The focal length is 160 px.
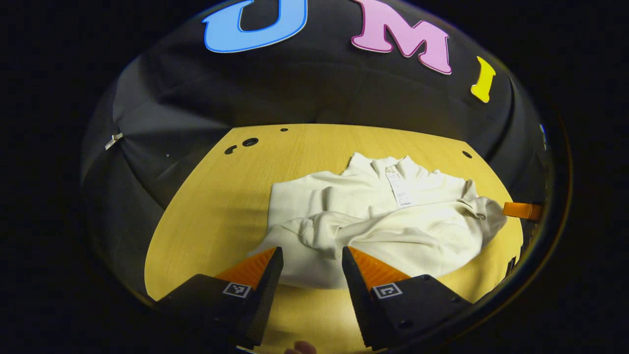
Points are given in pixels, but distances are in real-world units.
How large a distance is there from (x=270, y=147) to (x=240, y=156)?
9.2 cm

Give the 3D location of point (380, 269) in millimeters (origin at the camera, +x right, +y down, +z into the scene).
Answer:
(50, 75, 93)

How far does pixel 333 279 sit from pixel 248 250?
0.445 feet

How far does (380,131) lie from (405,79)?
245 millimetres

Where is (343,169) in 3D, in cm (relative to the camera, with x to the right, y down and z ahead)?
(6.8, -2.9, 35.5)

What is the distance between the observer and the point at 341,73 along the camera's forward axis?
0.348 m

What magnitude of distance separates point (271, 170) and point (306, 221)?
18.3cm

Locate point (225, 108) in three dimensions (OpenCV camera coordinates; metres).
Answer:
(-0.316, -0.295, 0.445)

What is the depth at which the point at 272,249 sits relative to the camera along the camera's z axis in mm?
136

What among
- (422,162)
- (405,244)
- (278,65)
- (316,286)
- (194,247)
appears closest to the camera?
(316,286)

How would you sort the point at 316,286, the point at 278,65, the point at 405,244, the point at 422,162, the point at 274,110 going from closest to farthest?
the point at 316,286 → the point at 405,244 → the point at 278,65 → the point at 422,162 → the point at 274,110

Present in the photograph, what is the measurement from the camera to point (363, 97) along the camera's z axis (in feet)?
1.376

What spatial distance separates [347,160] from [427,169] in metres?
0.235

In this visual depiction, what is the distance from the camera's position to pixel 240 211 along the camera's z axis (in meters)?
0.265

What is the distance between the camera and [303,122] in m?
0.541

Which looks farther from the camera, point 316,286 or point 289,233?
point 289,233

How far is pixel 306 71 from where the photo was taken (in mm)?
344

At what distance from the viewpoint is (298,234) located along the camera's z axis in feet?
0.689

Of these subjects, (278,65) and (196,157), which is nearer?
(278,65)

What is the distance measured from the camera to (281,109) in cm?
48.1

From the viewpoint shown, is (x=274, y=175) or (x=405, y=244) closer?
(x=405, y=244)

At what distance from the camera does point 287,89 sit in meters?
0.406

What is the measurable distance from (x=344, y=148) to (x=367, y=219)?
0.253 meters
